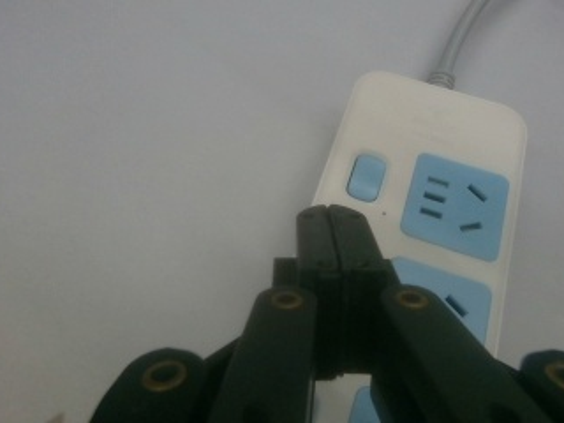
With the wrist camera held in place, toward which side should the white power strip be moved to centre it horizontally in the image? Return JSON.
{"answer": "left"}
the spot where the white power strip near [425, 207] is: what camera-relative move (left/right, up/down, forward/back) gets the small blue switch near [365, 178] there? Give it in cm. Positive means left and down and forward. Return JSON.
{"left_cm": -2.1, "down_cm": 1.0, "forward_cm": -0.4}
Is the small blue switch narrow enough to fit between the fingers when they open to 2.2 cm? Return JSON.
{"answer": true}
